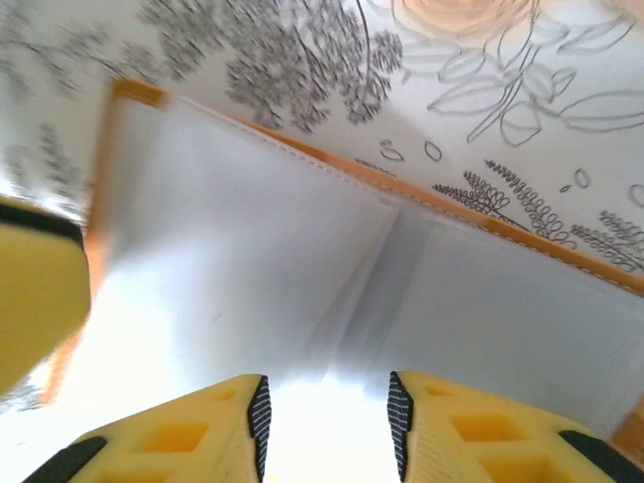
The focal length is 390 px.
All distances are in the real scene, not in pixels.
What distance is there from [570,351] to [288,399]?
77 millimetres

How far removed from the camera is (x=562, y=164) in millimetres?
91

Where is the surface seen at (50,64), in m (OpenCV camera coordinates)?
(-0.091, -0.058, 0.128)

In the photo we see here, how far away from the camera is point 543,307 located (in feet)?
0.31

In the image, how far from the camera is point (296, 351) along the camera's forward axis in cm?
11.5

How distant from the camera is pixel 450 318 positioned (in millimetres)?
100

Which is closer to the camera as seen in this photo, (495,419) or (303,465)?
(495,419)

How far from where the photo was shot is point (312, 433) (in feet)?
0.38

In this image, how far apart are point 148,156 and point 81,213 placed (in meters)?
0.04

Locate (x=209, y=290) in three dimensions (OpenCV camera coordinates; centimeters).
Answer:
(-3.6, 1.5, 12.3)

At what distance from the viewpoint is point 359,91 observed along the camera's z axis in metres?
0.10

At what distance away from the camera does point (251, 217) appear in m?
0.11

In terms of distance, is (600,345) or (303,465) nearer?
(600,345)

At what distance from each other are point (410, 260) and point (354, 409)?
46mm

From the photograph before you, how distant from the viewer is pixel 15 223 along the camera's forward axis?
8.3 centimetres

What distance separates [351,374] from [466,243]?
0.05m

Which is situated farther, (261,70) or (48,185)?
(48,185)

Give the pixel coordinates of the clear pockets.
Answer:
[252,252]
